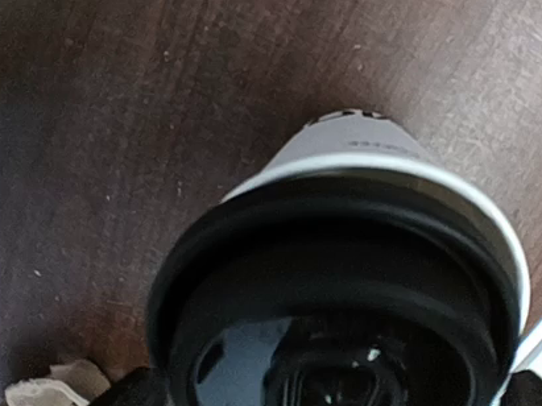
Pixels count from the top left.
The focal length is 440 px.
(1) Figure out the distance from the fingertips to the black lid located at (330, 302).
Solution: 35 millimeters
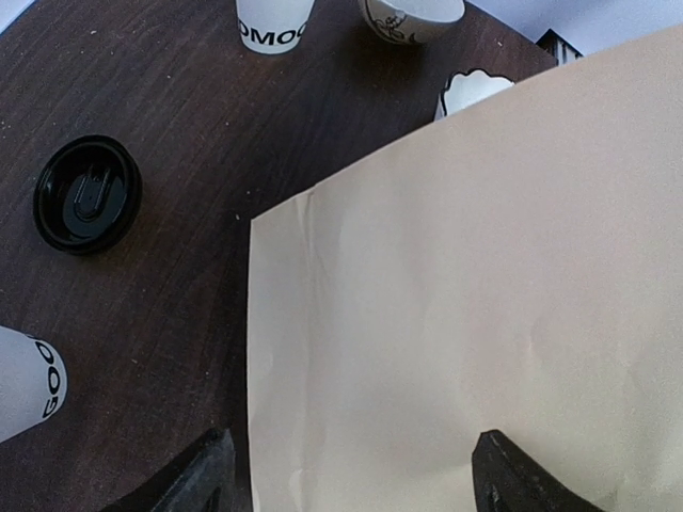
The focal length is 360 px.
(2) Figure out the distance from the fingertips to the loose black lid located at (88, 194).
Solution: 260 millimeters
